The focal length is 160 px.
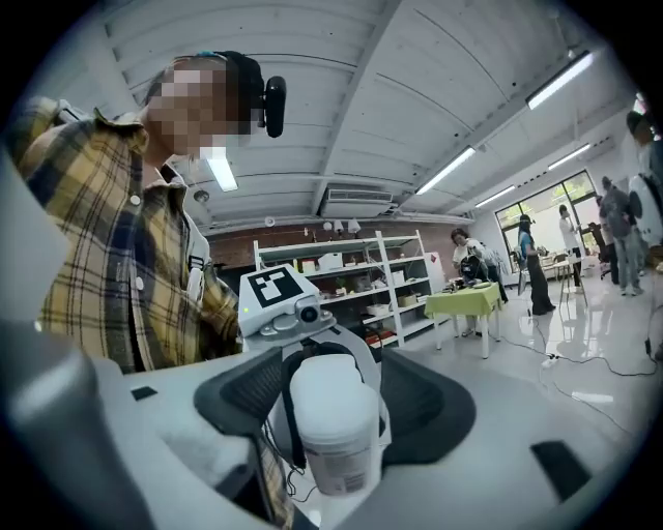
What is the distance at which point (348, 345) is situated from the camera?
15.1cm

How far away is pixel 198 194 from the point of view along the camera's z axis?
1.47m

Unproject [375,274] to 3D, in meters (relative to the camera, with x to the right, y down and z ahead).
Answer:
(0.833, 0.051, 2.929)

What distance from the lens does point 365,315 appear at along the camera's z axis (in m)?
2.46

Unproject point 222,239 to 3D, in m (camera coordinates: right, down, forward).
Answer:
(-1.999, -0.596, 2.495)

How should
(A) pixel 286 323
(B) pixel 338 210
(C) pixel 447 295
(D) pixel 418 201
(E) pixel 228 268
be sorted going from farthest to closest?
(D) pixel 418 201, (B) pixel 338 210, (E) pixel 228 268, (C) pixel 447 295, (A) pixel 286 323

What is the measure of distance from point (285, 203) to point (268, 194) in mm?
413

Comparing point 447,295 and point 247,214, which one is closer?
point 447,295

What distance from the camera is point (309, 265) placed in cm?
222.1

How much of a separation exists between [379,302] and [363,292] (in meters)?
0.73

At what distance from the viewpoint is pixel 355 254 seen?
3020 mm

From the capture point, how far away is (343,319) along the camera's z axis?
2132 millimetres

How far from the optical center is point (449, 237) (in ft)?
12.75

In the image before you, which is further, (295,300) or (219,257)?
(219,257)

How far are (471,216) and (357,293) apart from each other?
4733 millimetres

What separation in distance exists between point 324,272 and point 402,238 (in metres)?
1.61

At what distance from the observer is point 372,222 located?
329.8 cm
